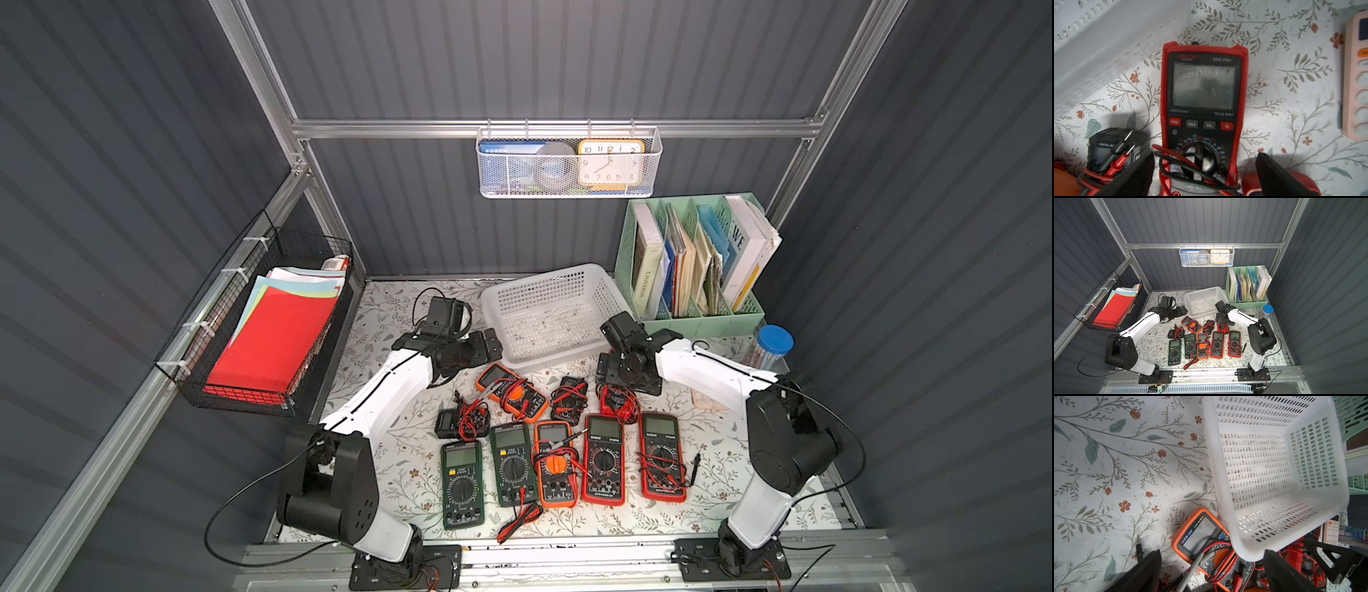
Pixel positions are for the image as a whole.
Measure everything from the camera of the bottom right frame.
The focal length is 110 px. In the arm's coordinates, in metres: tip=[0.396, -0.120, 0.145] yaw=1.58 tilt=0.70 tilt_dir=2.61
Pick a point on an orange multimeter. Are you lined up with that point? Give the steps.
Orange multimeter: at (1201, 540)
Where the gripper would land if lowered straight down: (1188, 534)
Error right in the picture ≈ 0.022 m
Error up in the picture ≈ -0.011 m
Picture right, in the arm's axes = (cos(yaw), sin(yaw)) = (cos(1.58), sin(1.58)) = (-0.009, 1.000)
Picture up, in the arm's axes = (-sin(yaw), cos(yaw)) = (-1.000, -0.009)
Move = error right × picture right + error up × picture up = 0.022 × (-0.009, 1.000) + (-0.011) × (-1.000, -0.009) = (0.011, 0.022) m
New position = tip + move = (0.396, -0.120) + (0.011, 0.022) = (0.407, -0.098) m
Length of the move = √(0.011² + 0.022²) = 0.025 m
Lined up (within 0.02 m)? 0.025 ≥ 0.02, so no
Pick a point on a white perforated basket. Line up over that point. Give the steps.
White perforated basket: at (1266, 472)
Where the gripper would land if lowered straight down: (1188, 534)
Error right in the picture ≈ 0.218 m
Error up in the picture ≈ 0.128 m
Picture right, in the arm's axes = (cos(yaw), sin(yaw)) = (cos(1.58), sin(1.58)) = (-0.009, 1.000)
Picture up, in the arm's axes = (-sin(yaw), cos(yaw)) = (-1.000, -0.009)
Move = error right × picture right + error up × picture up = 0.218 × (-0.009, 1.000) + 0.128 × (-1.000, -0.009) = (-0.130, 0.217) m
New position = tip + move = (0.396, -0.120) + (-0.130, 0.217) = (0.266, 0.097) m
Length of the move = √((-0.130)² + 0.217²) = 0.253 m
Lined up to begin with (within 0.02 m)? 0.253 ≥ 0.02, so no
